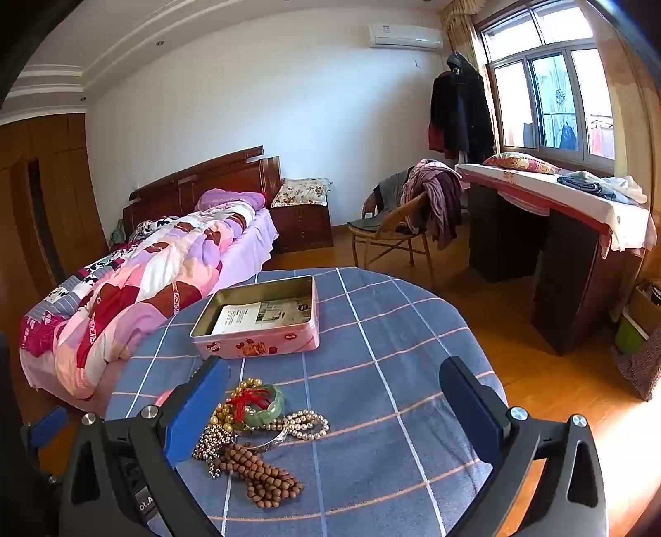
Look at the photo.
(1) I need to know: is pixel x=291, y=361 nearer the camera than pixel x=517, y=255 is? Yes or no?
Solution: Yes.
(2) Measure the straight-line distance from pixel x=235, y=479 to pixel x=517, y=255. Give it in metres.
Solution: 1.83 m.
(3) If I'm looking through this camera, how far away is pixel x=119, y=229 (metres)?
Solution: 2.23 m.
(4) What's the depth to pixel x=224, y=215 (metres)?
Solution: 1.58 m.
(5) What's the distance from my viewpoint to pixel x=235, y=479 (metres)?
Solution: 0.18 m.
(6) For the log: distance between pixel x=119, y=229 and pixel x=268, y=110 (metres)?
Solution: 2.25 m.
